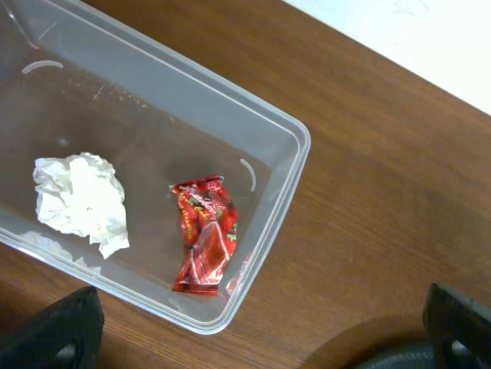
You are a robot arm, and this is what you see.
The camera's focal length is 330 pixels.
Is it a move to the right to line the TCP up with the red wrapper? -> No.
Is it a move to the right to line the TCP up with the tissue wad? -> No.
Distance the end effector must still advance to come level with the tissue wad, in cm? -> ~18.1 centimeters.
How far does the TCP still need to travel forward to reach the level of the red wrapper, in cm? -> ~20.6 centimeters.
